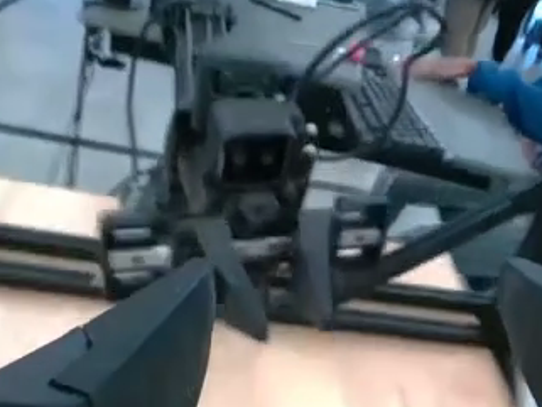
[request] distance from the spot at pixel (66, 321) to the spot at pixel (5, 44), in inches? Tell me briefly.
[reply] Roughly 117.7 in.
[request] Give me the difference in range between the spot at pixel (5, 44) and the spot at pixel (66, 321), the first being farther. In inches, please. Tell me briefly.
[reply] It's 99.4 in deeper.
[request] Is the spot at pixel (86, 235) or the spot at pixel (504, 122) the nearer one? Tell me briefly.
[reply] The spot at pixel (86, 235) is nearer the lens.
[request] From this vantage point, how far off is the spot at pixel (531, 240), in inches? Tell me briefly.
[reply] Roughly 21.9 in.
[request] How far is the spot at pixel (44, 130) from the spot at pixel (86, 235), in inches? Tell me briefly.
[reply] Roughly 76.6 in.
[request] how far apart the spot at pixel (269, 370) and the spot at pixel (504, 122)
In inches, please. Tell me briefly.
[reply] Roughly 29.9 in.
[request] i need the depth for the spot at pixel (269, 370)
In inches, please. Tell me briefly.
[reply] The depth is 21.6 in.
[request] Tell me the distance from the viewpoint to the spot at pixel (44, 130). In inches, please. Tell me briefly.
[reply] Its depth is about 95.1 in.
